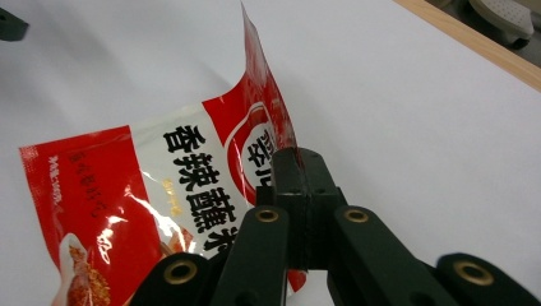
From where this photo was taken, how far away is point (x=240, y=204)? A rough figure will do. About 7 in
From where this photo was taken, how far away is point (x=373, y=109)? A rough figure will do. About 10 in
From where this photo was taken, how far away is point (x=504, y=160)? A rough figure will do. About 9 in
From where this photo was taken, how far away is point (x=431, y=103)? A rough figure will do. About 10 in
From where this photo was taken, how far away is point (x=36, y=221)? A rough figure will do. About 7 in
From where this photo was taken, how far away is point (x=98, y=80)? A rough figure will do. About 9 in
